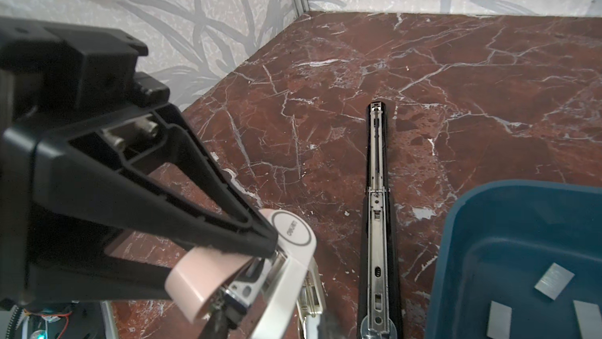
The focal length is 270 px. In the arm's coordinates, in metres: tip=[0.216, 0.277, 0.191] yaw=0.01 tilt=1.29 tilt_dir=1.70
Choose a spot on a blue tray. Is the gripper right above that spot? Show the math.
Blue tray: at (519, 226)
Going straight down, the gripper lands at: (265, 321)
Error right in the picture: about 0.164 m
Error up in the picture: about 0.095 m
Picture right, in the arm's axes = (cos(yaw), sin(yaw)) = (cos(0.01), sin(0.01)) = (1.000, 0.010)
Picture up, in the arm's axes = (-sin(yaw), cos(yaw)) = (-0.010, 1.000)
Move = error right * picture right + error up * picture up = 0.164 * (1.000, 0.010) + 0.095 * (-0.010, 1.000) = (0.163, 0.097) m
Target = tip + move = (0.216, 0.277) + (0.163, 0.097) = (0.379, 0.374) m
Distance to move = sqrt(0.163^2 + 0.097^2) = 0.190 m
Lined up (within 0.02 m)? 0.190 >= 0.02, so no
